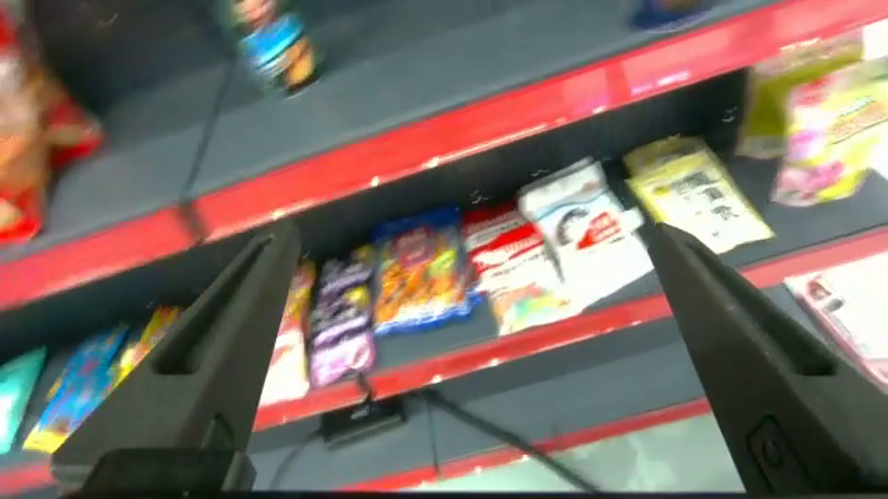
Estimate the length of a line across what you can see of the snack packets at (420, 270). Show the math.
Actual span: about 16.2 cm
Edges: (377, 278), (470, 262)
Apparent span = sqrt((470 - 377)^2 + (278 - 262)^2) = 94 px
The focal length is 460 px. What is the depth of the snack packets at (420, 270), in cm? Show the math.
Distance from the camera = focal length * actual span / apparent span = 460 * 16.2 / 94 = 79.3 cm
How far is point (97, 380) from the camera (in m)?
0.879
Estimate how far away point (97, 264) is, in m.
0.448
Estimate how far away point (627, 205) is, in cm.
76.8
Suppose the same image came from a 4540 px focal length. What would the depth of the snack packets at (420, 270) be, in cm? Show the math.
Distance from the camera = focal length * actual span / apparent span = 4540 * 16.2 / 94 = 782.4 cm
